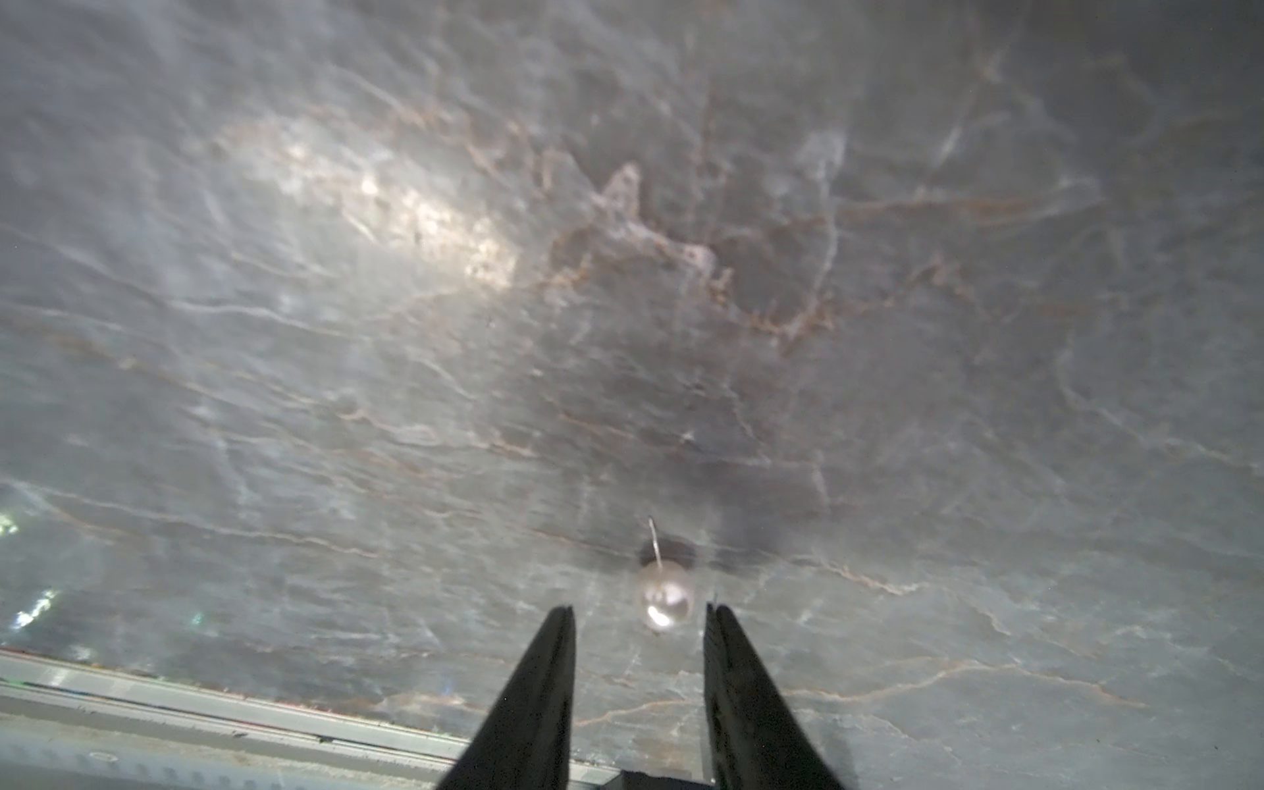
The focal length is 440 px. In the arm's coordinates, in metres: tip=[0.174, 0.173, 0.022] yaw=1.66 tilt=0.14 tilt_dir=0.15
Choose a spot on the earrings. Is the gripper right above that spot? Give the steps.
Earrings: pixel (664, 594)
Where the gripper would land: (637, 580)
Offset right in the picture ≈ 0.006 m
Offset up in the picture ≈ -0.001 m
Picture right, in the arm's axes = (cos(yaw), sin(yaw)) = (cos(1.66), sin(1.66)) = (-0.089, 0.996)
Picture up, in the arm's axes = (-sin(yaw), cos(yaw)) = (-0.996, -0.089)
Move = offset right * picture right + offset up * picture up = 0.006 * (-0.089, 0.996) + (-0.001) * (-0.996, -0.089) = (0.000, 0.006) m
Target = tip + move = (0.174, 0.173) + (0.000, 0.006) = (0.174, 0.179) m
Distance to move = sqrt(0.000^2 + 0.006^2) = 0.006 m
Lined up (within 0.02 m)? 0.006 < 0.02, so yes
